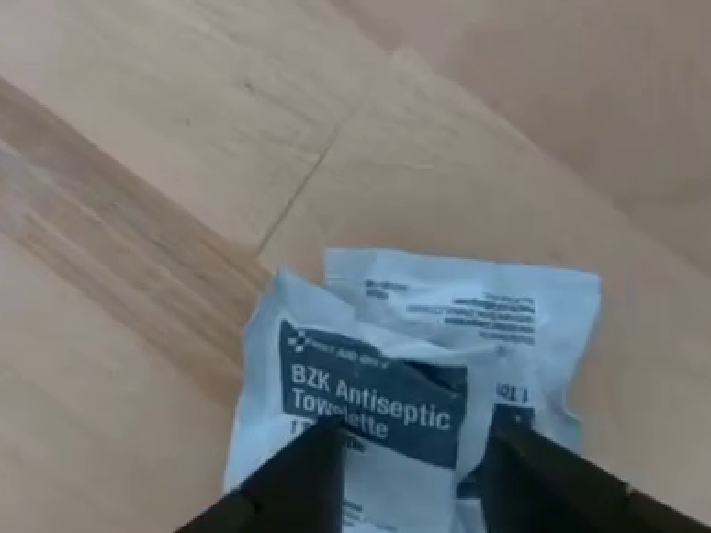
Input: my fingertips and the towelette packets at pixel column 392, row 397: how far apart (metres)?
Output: It measures 0.011 metres.
